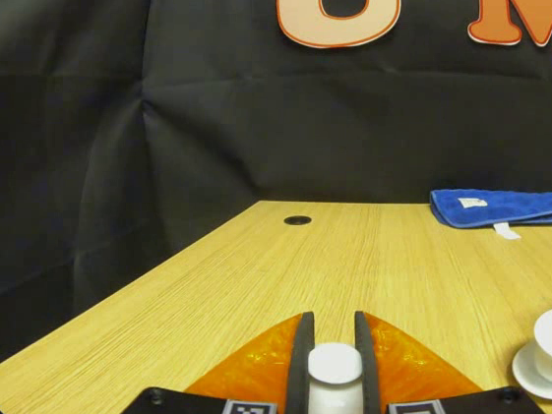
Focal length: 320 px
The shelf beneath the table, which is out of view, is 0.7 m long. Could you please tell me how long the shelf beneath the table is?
0.7 m
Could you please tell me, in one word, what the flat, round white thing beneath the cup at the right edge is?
Saucer
Please tell me the depth of the point at (335, 387) as seen from the camera.
0.098 meters
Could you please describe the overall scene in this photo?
A gripper with orange fingers holds a white, round-topped object over a light wood-grain table. A folded piece of fabric lies near the back, and part of a white cup and saucer shows at the right edge. Dark fabric hangs behind the table, with parts of large orange-toned letters or shapes along the top.
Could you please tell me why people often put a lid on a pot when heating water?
A lid keeps the heat in, so the water boils sooner.
Depth of the wooden table at (331, 268) from the viewer?
0.428 meters
Is the spot at pixel (365, 302) more distant from the camera than 0.5 meters? Write 1 for yes and 0 for no.
0
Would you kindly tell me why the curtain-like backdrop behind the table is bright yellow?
It isn't yellow; it's black.
